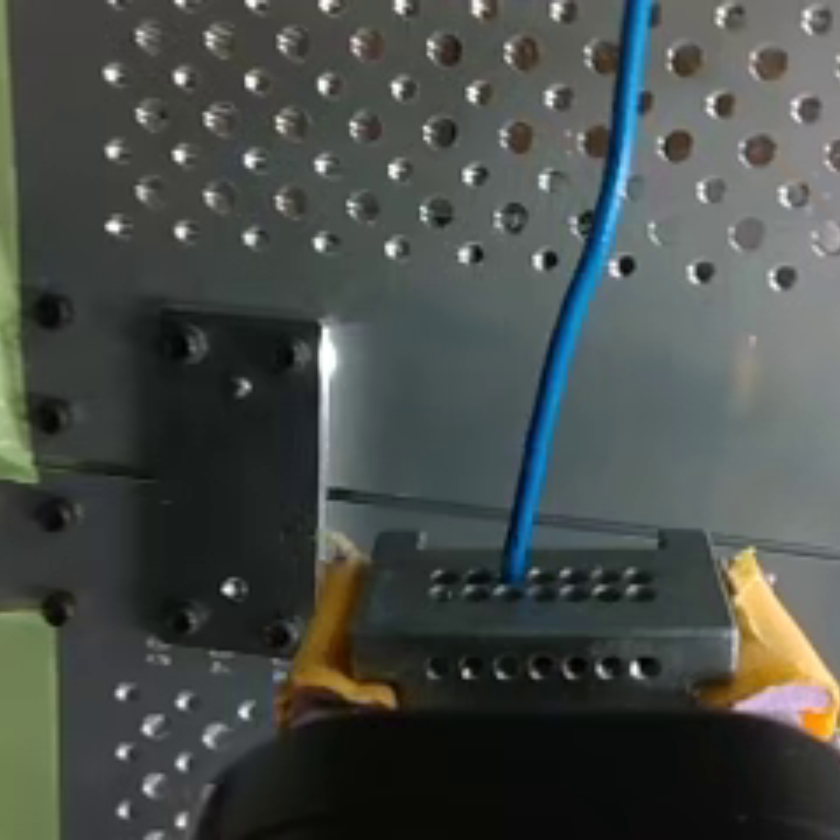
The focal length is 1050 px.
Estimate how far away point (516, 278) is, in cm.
27.5
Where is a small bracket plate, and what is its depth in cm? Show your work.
Location: (236, 411)
Edge pixels: (234, 316), (234, 649)
Size in pixels = 649 − 316 = 333 px
True size ≈ 9.7 cm
Distance = focal length × true size ÷ size in pixels = 1050 × 9.7 ÷ 333 = 30.6 cm
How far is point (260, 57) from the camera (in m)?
0.28
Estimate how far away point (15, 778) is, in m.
0.34
